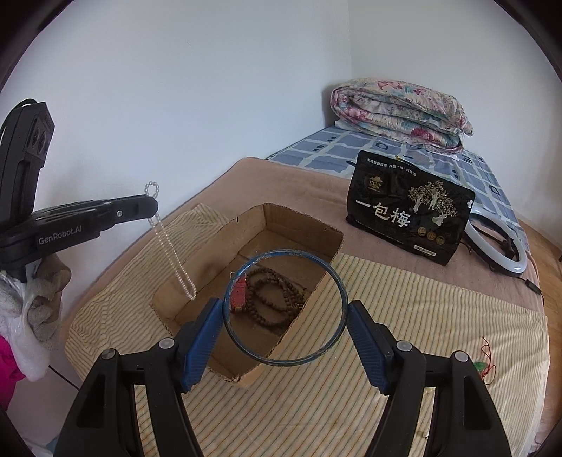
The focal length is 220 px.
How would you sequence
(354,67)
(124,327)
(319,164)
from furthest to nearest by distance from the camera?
(354,67), (319,164), (124,327)

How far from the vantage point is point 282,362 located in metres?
0.098

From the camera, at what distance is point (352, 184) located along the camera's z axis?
38.3 cm

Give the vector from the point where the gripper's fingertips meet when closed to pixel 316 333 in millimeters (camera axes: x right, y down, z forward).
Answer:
(44, 82, 140)

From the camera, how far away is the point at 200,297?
0.314 metres

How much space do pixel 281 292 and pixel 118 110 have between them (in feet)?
1.578

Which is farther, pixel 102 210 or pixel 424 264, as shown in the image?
pixel 424 264

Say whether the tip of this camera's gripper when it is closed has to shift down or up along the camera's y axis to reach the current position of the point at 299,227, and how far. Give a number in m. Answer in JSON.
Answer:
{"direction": "up", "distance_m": 0.066}

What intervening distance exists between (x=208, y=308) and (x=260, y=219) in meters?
0.305

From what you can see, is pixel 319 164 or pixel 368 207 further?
pixel 319 164

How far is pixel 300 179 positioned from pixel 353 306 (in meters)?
0.507

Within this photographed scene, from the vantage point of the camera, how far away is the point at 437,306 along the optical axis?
269mm

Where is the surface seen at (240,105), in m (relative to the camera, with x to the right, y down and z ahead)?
(-0.129, -0.426, 0.555)

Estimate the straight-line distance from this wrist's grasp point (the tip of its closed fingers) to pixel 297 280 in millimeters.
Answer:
201

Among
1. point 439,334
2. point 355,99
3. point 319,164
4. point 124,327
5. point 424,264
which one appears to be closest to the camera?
point 439,334

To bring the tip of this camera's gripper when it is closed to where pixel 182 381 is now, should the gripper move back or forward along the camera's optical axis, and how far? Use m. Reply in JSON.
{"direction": "back", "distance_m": 0.071}

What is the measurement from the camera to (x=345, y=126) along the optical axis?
3.212 feet

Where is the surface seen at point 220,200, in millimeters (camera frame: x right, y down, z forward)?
(-155, -108, 513)

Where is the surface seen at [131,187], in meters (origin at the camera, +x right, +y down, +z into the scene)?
(-0.342, -0.129, 0.390)

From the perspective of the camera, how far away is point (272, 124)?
2.344ft

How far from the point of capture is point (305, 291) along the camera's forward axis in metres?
0.313

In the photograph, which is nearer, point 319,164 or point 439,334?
point 439,334

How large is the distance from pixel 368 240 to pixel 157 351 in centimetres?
39.1

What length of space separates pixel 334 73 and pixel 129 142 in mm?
1144

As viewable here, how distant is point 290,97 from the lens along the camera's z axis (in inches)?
28.70

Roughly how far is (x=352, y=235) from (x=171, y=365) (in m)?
0.388

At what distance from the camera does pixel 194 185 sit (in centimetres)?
54.8
